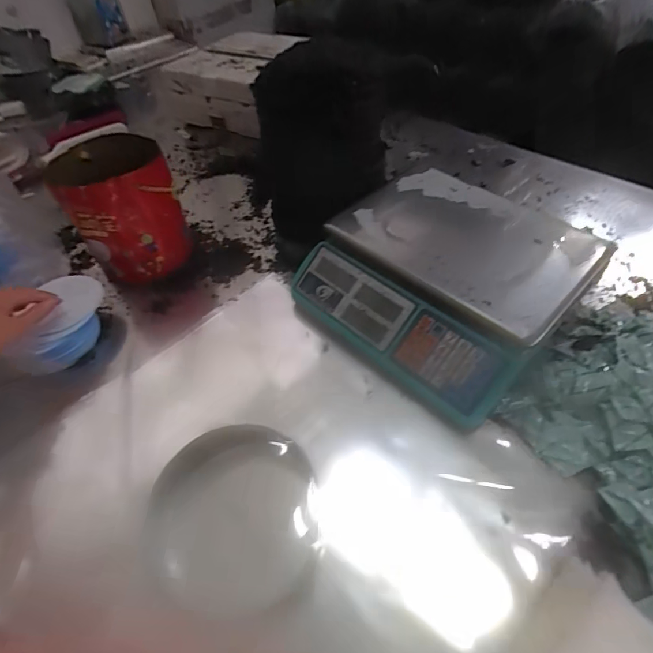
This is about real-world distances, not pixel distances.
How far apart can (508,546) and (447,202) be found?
45.6cm

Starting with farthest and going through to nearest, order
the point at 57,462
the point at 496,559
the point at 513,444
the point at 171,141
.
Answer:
1. the point at 171,141
2. the point at 57,462
3. the point at 513,444
4. the point at 496,559

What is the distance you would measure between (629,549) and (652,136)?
125.2 centimetres

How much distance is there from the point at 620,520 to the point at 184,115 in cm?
114.7

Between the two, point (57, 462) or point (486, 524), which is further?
point (57, 462)

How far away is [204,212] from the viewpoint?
2.616 feet

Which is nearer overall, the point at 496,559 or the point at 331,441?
the point at 496,559

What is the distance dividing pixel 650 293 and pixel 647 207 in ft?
0.74

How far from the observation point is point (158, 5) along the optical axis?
1416 mm

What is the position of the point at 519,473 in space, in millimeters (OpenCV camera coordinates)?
(213, 162, 448)

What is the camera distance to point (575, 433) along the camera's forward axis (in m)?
0.47

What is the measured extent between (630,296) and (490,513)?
425mm

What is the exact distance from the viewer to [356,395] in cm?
53.2

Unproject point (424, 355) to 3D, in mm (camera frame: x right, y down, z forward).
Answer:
(122, 36, 509)

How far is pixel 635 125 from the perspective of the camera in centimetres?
115.6

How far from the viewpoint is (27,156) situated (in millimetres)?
884

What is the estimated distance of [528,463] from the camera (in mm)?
455

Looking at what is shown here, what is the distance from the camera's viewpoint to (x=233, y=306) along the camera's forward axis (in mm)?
636

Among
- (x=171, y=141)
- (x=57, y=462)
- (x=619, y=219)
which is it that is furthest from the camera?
(x=171, y=141)

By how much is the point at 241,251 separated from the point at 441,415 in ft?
1.45

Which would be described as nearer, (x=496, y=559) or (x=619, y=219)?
(x=496, y=559)

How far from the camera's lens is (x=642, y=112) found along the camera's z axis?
1.12 metres

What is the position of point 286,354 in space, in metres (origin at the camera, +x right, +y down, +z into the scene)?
(-0.058, 0.041, 0.593)
